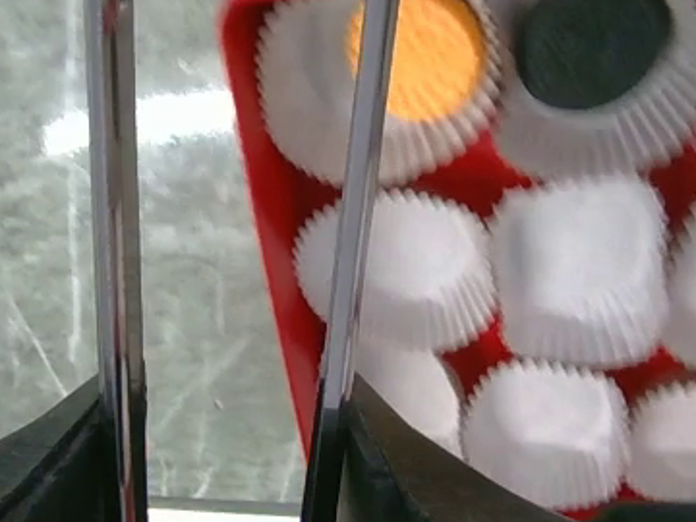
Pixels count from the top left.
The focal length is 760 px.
<question>Tell me the sideways distance I'd have to cover to line up with the black cookie at pixel (598, 31). In meters, please.</question>
<answer>0.112 m right</answer>
<question>The orange swirl cookie at pixel (439, 37) sits on which side of the fingers, left or right?</question>
<answer>Right</answer>
<question>After going 0.09 m forward, am I still short of the orange swirl cookie at pixel (439, 37)? Write 1 for yes and 0 for no.</question>
<answer>1</answer>
<question>find the forward offset of the black cookie at pixel (598, 31) from the fingertips along the gripper's axis
In meters, please.</question>
<answer>Approx. 0.132 m</answer>
